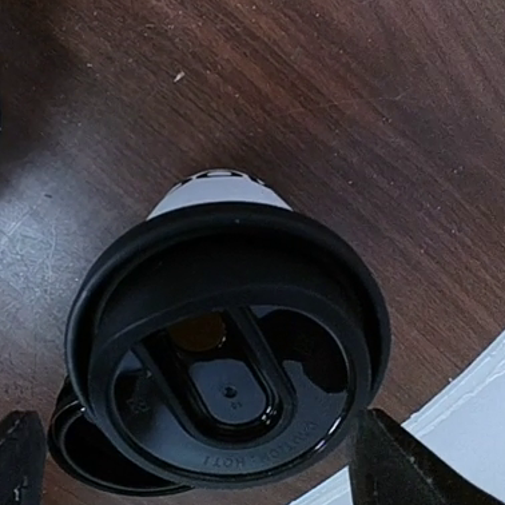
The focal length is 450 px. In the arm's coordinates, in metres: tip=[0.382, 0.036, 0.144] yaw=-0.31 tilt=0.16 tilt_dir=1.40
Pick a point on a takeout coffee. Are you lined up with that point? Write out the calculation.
Takeout coffee: at (229, 344)
Spot straight below the gripper: (196, 409)
Error right in the image ≈ 0.008 m
Error up in the image ≈ 0.018 m
Image right, in the arm's axes = (cos(yaw), sin(yaw)) = (cos(-0.31), sin(-0.31)) = (0.952, -0.305)
Image up, in the arm's axes = (-sin(yaw), cos(yaw)) = (0.305, 0.952)
Move = error right × image right + error up × image up = 0.008 × (0.952, -0.305) + 0.018 × (0.305, 0.952) = (0.013, 0.015) m
New position = tip + move = (0.382, 0.036) + (0.013, 0.015) = (0.395, 0.051) m
Distance to move = √(0.013² + 0.015²) = 0.01985 m
Lined up (within 0.02 m)? 0.01985 < 0.02, so yes
